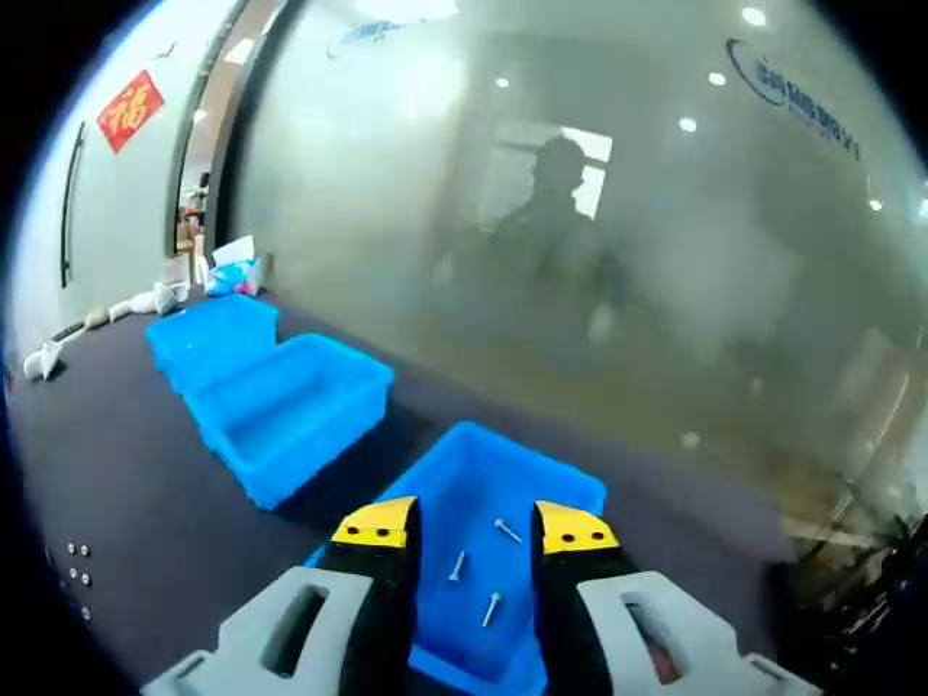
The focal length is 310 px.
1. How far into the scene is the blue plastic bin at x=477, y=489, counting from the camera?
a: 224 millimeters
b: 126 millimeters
a: 224 millimeters
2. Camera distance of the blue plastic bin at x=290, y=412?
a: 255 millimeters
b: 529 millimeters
a: 255 millimeters
